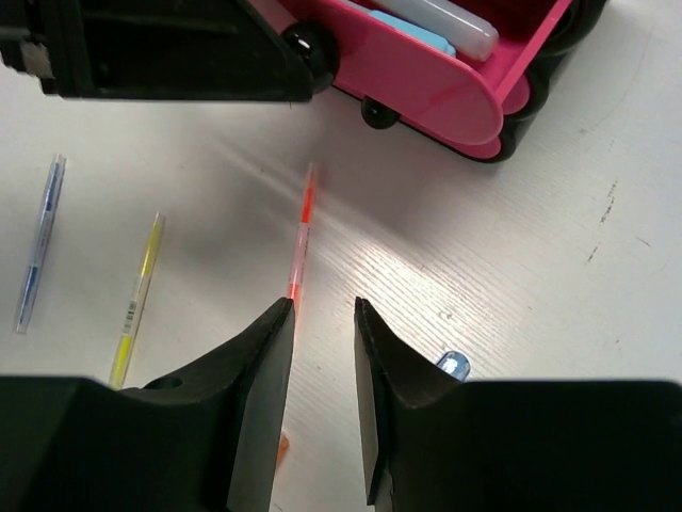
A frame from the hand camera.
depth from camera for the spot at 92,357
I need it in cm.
32.1
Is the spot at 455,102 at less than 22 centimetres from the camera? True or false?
true
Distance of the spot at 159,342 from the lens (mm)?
319
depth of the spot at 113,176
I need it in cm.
35.7
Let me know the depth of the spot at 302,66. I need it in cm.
16.2
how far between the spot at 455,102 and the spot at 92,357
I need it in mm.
316
